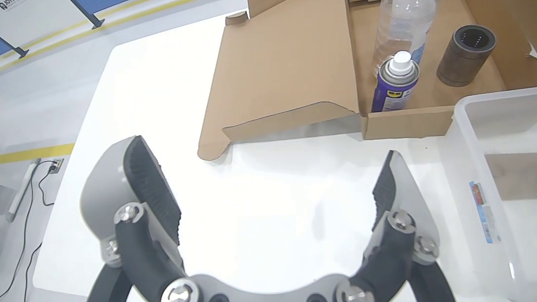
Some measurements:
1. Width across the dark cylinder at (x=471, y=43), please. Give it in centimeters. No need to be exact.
About 5 cm
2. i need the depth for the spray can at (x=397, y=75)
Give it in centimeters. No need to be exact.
About 26 cm
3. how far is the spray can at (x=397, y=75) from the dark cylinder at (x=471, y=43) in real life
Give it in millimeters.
About 153 mm
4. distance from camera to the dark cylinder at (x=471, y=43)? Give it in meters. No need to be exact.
About 0.30 m
